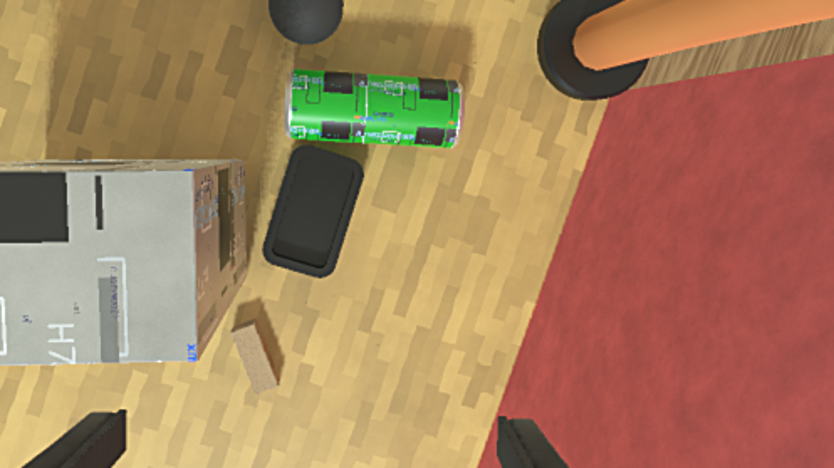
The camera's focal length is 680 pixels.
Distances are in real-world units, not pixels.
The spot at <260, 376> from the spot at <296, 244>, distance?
About 110 millimeters
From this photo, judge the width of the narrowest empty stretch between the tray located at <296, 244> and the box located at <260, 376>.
About 49 millimeters
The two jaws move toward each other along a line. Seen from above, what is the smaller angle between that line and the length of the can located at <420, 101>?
About 2 deg
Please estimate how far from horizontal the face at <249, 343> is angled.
About 1 deg
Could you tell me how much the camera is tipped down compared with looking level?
About 79 deg
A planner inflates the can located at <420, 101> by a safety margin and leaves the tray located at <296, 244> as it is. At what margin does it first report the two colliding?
About 5 millimeters
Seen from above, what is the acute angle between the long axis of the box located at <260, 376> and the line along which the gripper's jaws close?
About 69 deg
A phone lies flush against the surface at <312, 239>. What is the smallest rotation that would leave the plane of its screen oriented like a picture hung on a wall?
About 90 deg
